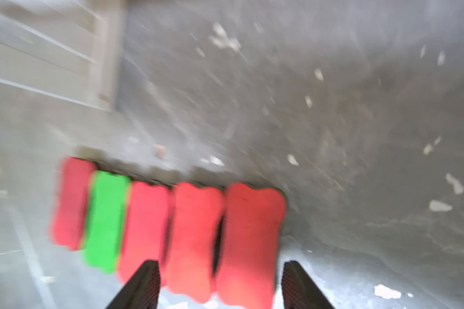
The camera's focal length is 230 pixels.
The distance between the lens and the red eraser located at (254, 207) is 0.14m.
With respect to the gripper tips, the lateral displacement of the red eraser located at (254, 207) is 0.02m right.
